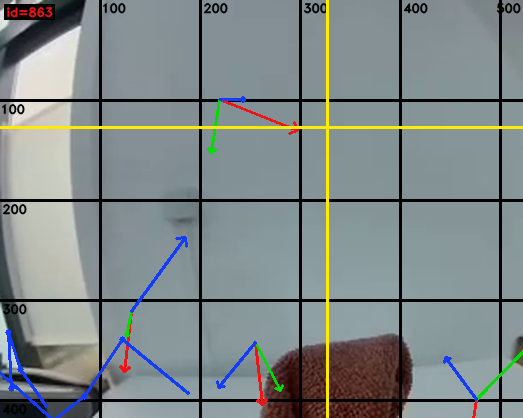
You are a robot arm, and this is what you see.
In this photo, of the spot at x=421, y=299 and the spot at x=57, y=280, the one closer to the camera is the spot at x=421, y=299.
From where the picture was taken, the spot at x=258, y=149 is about 755 millimeters away.
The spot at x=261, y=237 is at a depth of 724 millimeters.
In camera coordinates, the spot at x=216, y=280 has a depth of 726 millimeters.
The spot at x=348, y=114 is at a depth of 738 millimeters.
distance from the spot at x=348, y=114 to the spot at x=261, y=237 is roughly 424 millimeters
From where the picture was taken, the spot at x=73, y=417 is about 119 millimeters away.
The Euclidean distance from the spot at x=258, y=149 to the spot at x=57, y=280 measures 1164 millimeters.
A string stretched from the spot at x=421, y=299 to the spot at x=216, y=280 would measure 612 millimeters.
